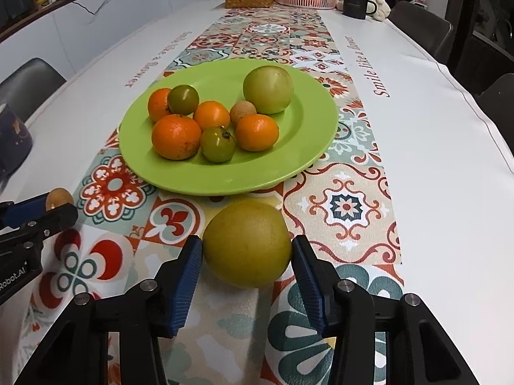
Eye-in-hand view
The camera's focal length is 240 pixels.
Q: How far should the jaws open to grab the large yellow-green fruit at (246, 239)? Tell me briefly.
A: Looks like 0.04 m.
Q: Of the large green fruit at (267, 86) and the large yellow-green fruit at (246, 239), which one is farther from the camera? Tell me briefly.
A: The large green fruit is farther.
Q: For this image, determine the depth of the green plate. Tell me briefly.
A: 0.21 m or so.
